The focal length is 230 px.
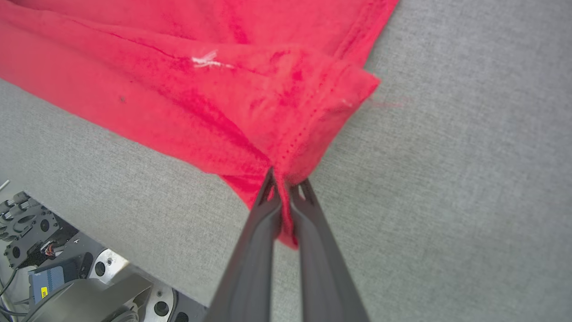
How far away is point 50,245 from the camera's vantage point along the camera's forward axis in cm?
42.6

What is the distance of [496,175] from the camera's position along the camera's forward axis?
13.3cm

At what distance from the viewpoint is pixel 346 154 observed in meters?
0.144

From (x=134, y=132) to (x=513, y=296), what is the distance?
281 millimetres

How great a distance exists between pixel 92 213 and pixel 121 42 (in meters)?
0.144

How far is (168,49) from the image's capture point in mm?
155

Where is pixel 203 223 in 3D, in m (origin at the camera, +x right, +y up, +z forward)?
(-0.060, -0.045, 0.164)

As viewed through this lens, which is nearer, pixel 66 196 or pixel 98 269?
pixel 66 196

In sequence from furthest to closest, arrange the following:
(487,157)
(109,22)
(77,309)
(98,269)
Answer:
(98,269), (77,309), (109,22), (487,157)

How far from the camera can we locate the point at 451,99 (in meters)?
0.136

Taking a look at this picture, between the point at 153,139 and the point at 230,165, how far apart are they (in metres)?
0.065

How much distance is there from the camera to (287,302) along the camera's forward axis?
0.513 feet

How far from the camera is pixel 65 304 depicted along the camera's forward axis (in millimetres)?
293

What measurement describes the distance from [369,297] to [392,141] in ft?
0.340

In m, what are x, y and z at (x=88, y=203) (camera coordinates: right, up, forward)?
(-0.169, -0.037, 0.186)

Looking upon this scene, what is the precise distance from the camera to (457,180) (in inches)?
5.35

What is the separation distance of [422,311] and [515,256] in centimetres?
6.6

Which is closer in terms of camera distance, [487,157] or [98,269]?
[487,157]

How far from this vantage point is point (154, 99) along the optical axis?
160 mm

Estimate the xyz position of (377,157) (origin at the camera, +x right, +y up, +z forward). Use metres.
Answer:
(0.057, 0.003, 0.142)

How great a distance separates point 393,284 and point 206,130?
0.528 ft

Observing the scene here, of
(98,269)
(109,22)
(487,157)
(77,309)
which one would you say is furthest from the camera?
(98,269)

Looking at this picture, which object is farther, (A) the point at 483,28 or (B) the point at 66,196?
(B) the point at 66,196
